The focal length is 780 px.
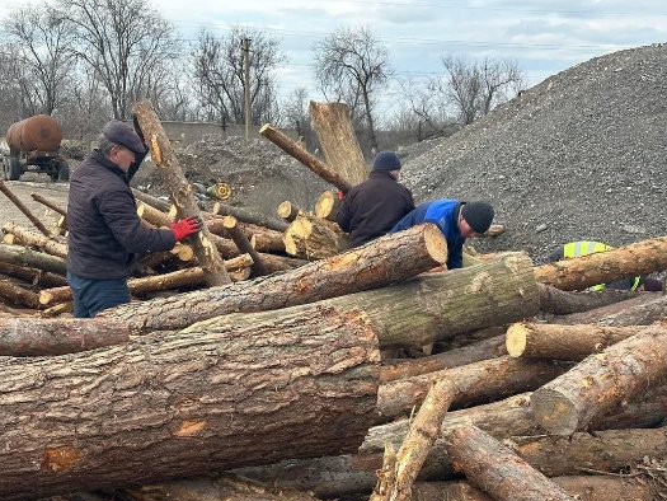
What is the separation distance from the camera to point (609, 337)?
4.67 meters

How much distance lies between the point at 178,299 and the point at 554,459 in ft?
7.73

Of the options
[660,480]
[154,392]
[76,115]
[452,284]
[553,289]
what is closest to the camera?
[154,392]

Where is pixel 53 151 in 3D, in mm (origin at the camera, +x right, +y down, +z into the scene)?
(-8463, -2981, 23674)

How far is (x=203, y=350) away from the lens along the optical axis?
3.43 metres

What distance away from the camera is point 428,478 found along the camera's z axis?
12.3 ft

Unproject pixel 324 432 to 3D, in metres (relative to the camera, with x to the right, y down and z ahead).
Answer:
(-0.04, 0.81, 3.44)

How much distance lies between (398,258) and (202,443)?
5.74 ft

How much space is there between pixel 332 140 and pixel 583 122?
22.9 ft

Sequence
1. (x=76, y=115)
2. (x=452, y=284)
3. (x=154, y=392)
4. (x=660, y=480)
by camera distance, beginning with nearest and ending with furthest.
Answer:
1. (x=154, y=392)
2. (x=660, y=480)
3. (x=452, y=284)
4. (x=76, y=115)

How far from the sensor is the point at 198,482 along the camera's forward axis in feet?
11.5

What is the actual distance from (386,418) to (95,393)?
5.32ft

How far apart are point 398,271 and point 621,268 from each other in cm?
247

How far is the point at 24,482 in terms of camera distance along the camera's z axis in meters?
3.25

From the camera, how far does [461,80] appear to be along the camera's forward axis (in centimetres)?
5128

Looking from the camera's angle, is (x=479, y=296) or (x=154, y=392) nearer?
(x=154, y=392)

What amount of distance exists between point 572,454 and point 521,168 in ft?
33.0

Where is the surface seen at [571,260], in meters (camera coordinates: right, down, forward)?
(1.92, 0.08, 6.28)

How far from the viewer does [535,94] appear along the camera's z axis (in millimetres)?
19564

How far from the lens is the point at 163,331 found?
15.0ft

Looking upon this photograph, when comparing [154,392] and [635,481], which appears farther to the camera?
[635,481]

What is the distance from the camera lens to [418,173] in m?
16.2
